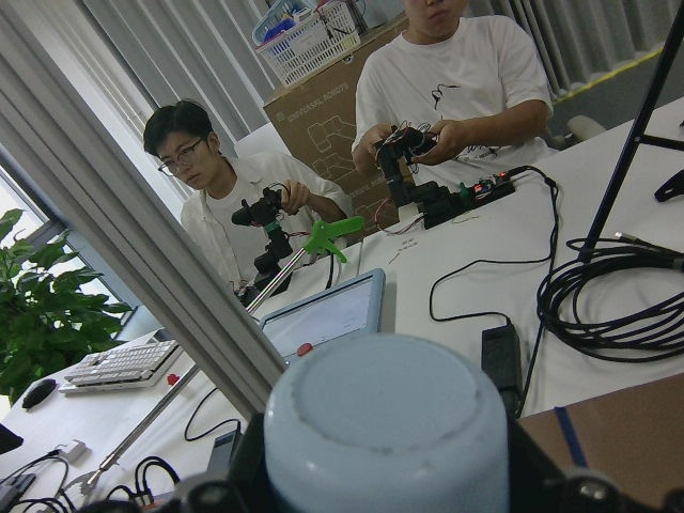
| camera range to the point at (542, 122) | 136 centimetres. |
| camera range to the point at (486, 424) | 11 centimetres. |
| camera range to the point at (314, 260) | 124 centimetres. |
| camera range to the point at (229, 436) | 79 centimetres. |
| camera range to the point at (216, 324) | 44 centimetres. |
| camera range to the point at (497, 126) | 129 centimetres. |
